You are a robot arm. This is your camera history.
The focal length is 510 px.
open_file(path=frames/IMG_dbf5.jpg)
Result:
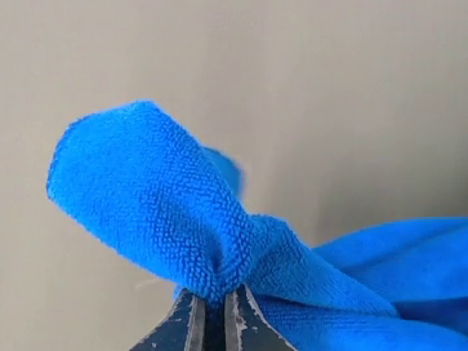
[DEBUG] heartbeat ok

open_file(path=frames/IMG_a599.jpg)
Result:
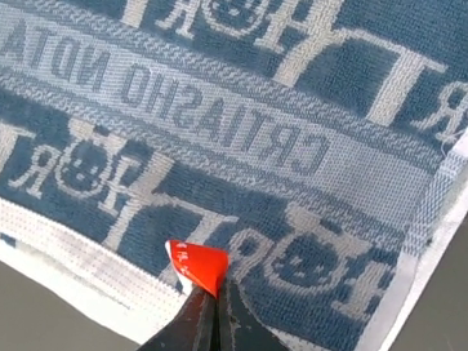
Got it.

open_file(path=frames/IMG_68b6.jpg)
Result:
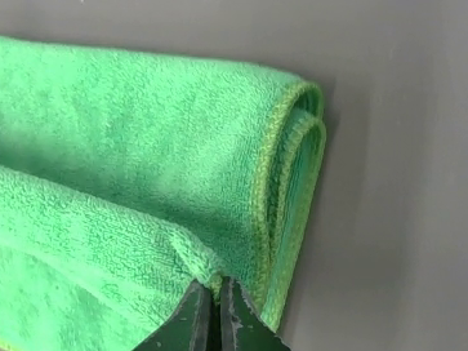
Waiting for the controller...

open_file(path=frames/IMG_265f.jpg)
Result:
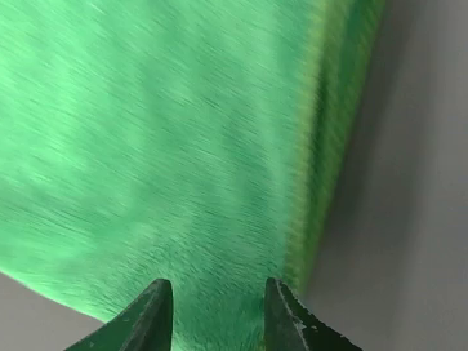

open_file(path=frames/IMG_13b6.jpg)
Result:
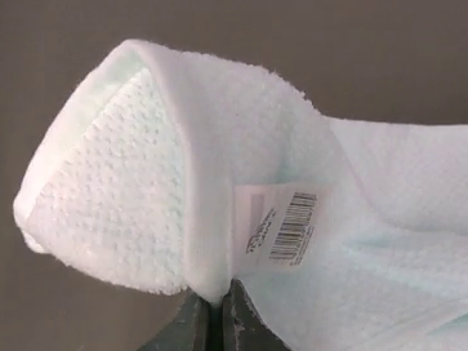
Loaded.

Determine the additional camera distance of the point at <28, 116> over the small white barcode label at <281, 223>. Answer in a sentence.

Depth-wise, the point at <28, 116> exceeds the small white barcode label at <281, 223> by 32.2 centimeters.

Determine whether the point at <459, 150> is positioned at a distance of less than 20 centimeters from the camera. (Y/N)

N

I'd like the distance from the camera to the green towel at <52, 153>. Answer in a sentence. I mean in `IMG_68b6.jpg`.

The camera is separated from the green towel at <52, 153> by 22.6 centimeters.

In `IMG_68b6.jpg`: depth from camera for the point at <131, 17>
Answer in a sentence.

Relative to the camera, the point at <131, 17> sits at a depth of 22.7 centimeters.

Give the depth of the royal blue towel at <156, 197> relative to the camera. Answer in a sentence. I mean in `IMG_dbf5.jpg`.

The royal blue towel at <156, 197> is at a depth of 13.4 centimeters.

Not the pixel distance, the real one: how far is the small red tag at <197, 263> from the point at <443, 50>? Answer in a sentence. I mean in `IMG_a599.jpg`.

Going straight from the small red tag at <197, 263> to the point at <443, 50> covers 12.3 centimeters.

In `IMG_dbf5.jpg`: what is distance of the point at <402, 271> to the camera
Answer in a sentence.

The image puts the point at <402, 271> at a depth of 25.4 centimeters.

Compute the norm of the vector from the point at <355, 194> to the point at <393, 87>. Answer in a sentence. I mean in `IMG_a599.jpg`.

The direct distance between the point at <355, 194> and the point at <393, 87> works out to 4.3 centimeters.

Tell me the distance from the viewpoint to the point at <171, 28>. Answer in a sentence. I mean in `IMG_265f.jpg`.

The camera is separated from the point at <171, 28> by 16.1 centimeters.

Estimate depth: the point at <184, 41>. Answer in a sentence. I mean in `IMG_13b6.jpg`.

The point at <184, 41> lies at roughly 46.8 centimeters from the camera.

